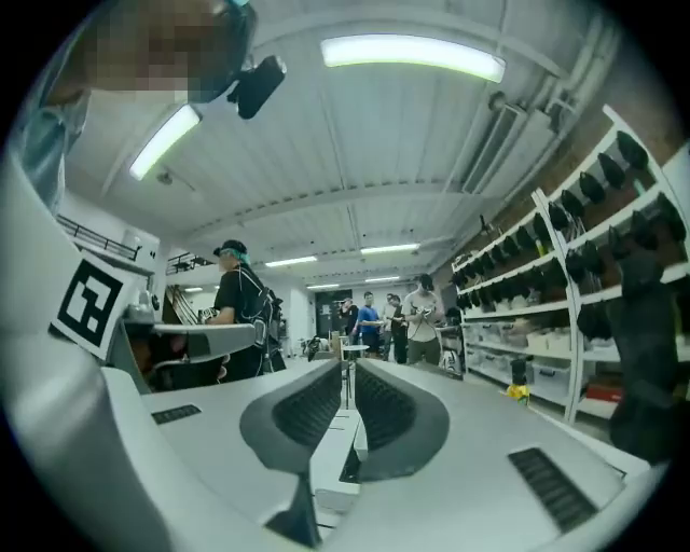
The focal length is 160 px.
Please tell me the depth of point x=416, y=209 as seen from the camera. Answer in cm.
Roughly 278 centimeters.
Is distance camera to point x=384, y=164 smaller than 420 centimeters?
yep
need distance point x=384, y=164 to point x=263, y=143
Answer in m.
Roughly 1.48 meters.
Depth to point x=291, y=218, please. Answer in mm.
It's 2800 millimeters away.
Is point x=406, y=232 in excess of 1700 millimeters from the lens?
yep
